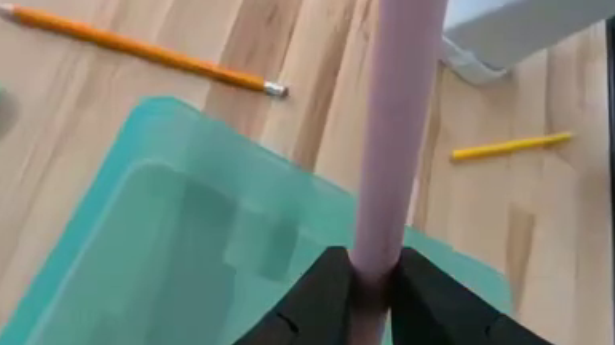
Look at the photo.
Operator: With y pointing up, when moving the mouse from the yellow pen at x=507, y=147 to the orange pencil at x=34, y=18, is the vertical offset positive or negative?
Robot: Positive.
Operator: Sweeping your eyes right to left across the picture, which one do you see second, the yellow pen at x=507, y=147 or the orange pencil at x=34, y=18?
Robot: The orange pencil.
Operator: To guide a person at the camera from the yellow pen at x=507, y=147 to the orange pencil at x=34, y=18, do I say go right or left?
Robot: Left.
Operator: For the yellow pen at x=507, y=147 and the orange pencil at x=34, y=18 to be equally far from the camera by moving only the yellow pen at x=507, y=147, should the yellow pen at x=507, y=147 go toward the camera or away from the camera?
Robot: Toward the camera.
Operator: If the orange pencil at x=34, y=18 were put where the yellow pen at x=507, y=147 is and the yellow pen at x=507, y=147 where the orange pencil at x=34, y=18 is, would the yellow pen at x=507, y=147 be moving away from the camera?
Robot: No.
